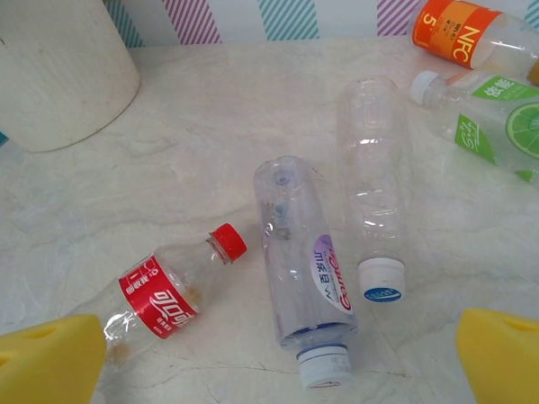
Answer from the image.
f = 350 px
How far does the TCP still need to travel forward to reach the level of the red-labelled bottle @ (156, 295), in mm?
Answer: 127 mm forward.
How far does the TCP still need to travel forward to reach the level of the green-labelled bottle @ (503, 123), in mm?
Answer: 210 mm forward.
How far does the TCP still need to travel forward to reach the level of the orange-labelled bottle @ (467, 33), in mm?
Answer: 336 mm forward.
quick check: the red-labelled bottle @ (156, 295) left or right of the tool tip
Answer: For the red-labelled bottle @ (156, 295), it's left.
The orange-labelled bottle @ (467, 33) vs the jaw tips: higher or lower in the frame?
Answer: The orange-labelled bottle @ (467, 33) is higher in the frame.
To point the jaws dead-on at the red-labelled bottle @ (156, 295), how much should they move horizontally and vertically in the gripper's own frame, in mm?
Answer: Go 86 mm to the left and 103 mm down.
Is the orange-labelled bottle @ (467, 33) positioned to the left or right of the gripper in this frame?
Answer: The answer is right.
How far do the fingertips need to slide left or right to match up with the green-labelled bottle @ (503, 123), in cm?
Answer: Maybe 18.1 cm to the right.
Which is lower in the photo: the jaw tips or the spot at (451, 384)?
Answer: The spot at (451, 384) is lower in the photo.
